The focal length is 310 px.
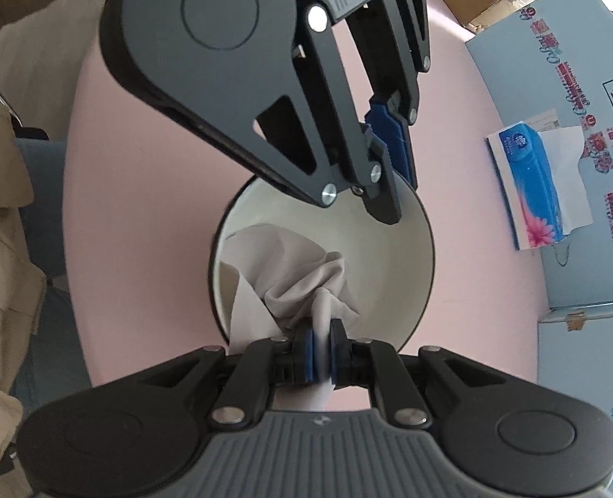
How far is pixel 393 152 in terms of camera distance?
0.131 meters

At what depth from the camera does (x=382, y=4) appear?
0.079m

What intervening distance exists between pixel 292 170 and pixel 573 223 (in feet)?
1.470

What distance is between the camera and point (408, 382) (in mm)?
69

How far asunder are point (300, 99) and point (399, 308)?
0.123m

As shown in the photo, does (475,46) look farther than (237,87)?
Yes

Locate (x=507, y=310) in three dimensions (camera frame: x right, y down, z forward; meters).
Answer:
(0.232, 0.072, 0.298)

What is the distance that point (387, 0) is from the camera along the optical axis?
0.257 feet

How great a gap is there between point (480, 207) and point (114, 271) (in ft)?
1.103

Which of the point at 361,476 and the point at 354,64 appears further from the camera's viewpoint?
the point at 354,64

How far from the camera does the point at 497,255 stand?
30.3cm

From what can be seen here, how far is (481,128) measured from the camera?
343 millimetres

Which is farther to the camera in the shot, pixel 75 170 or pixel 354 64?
pixel 354 64

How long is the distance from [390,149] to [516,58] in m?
0.438

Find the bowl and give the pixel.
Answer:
(404, 261)

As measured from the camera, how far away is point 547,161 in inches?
11.68

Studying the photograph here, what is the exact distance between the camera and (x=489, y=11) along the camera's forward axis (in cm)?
37.3

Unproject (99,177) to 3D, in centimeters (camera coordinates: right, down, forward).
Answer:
(-11.2, -3.8, 13.8)
